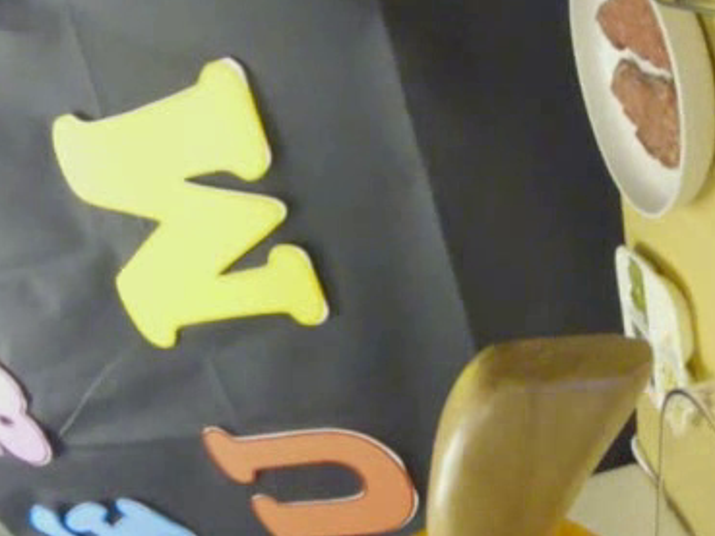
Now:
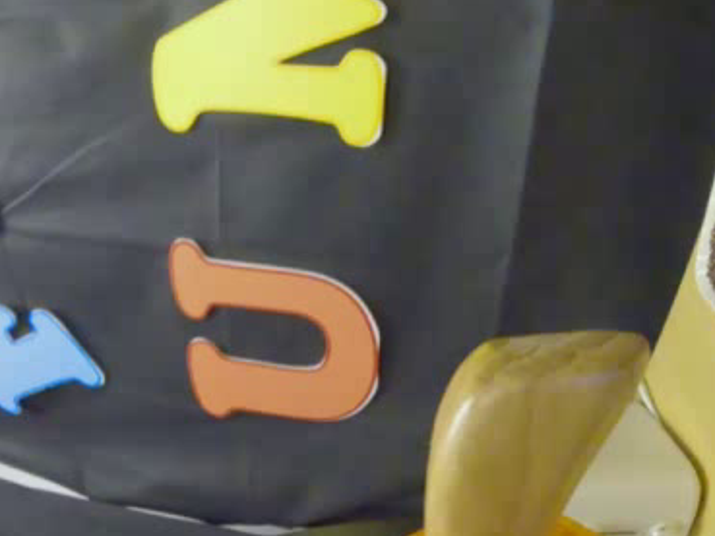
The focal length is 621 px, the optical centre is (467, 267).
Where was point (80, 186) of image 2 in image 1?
[111, 405]
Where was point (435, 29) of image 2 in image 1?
[332, 209]
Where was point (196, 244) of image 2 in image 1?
[222, 429]
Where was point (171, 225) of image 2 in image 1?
[195, 419]
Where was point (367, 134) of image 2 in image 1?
[316, 313]
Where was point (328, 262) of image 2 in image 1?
[332, 417]
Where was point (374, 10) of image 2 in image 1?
[276, 209]
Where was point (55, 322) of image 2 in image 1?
[138, 505]
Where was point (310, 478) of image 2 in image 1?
out of view
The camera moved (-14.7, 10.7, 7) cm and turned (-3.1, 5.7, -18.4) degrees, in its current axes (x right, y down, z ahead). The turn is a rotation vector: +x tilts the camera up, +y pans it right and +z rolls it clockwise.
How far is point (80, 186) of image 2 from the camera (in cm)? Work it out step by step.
In image 1: (111, 405)
Lens distortion: too large to triangulate
Depth by eye: about 65.3 cm
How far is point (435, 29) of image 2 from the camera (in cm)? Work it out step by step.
In image 1: (332, 209)
Lens distortion: too large to triangulate
Depth by eye: about 56.3 cm
